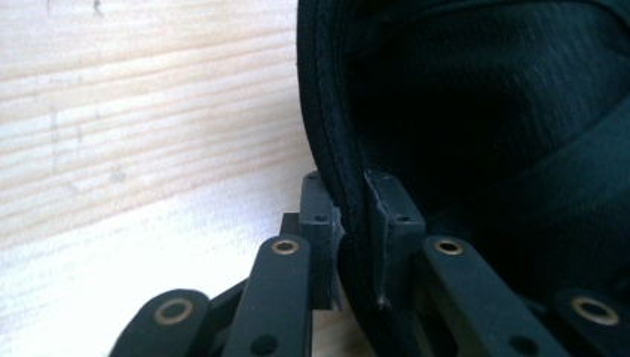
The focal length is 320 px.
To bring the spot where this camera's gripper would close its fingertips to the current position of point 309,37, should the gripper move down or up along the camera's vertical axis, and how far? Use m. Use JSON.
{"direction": "up", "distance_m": 0.045}

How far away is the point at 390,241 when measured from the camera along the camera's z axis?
0.249 ft

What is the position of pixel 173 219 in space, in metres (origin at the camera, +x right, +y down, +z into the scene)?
(-0.054, 0.016, 0.123)

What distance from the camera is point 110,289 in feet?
0.360

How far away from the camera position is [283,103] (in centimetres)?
15.4

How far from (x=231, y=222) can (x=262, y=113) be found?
0.054 meters

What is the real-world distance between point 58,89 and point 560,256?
0.195 m

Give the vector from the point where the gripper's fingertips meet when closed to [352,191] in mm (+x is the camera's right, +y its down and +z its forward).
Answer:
(1, -4, -25)

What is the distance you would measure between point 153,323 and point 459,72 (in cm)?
10.8

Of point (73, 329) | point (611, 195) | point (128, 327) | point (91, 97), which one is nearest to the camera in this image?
point (128, 327)

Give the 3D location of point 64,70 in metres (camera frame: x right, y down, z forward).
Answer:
(-0.114, -0.049, 0.145)

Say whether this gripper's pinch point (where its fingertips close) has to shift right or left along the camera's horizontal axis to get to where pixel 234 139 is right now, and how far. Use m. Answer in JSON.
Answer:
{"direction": "left", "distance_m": 0.045}

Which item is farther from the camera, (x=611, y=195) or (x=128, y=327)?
(x=611, y=195)

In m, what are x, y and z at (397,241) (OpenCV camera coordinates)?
(0.019, 0.015, 0.076)

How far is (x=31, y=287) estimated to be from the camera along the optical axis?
4.20 inches

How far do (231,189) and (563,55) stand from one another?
0.398 feet

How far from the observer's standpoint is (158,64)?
0.505 ft

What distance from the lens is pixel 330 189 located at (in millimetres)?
90

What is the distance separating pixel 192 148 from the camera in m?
0.137

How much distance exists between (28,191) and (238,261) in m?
0.083

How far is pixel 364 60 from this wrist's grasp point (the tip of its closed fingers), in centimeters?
5.1

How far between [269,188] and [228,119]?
0.127ft

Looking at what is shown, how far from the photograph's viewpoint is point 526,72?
96 mm

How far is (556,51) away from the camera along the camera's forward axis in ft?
0.313

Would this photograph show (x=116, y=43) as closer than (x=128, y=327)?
No

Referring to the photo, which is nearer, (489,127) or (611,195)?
(611,195)

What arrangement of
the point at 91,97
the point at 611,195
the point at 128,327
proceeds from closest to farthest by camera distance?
the point at 128,327 → the point at 611,195 → the point at 91,97
